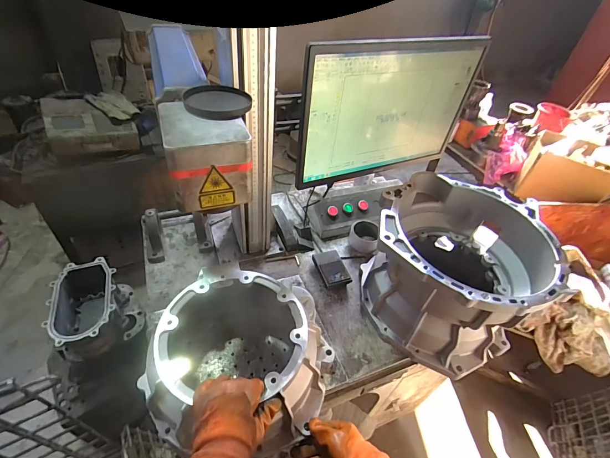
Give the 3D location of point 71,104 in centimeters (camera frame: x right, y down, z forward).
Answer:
(-97.6, -51.9, 133.4)

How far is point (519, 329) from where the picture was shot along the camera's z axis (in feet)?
3.616

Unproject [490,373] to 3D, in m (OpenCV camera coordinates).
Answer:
(0.881, 0.685, 1.515)

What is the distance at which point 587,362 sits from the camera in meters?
1.086

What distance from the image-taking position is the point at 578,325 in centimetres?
105.9

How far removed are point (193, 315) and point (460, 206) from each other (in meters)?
0.630

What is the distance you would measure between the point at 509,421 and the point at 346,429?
1374 millimetres

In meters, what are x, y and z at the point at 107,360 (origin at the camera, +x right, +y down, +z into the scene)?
(-0.658, 0.437, 1.065)

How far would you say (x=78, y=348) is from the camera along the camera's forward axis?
898 mm

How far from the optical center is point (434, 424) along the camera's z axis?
1.468 meters

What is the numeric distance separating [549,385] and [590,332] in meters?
0.578

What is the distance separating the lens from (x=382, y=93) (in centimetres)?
64.3

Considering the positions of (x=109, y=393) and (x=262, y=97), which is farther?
(x=109, y=393)

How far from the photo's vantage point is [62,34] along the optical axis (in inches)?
77.71

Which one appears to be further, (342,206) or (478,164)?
(478,164)

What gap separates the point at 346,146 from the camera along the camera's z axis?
695 mm

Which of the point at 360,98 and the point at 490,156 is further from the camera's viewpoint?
the point at 490,156

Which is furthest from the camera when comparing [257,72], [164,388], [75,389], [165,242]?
[75,389]

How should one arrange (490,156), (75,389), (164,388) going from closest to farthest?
(164,388) → (75,389) → (490,156)

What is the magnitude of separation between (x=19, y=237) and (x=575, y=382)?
2839 mm

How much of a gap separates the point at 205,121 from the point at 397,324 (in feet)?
1.782

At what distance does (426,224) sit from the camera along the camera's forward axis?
2.522 feet

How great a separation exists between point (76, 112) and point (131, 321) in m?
0.909
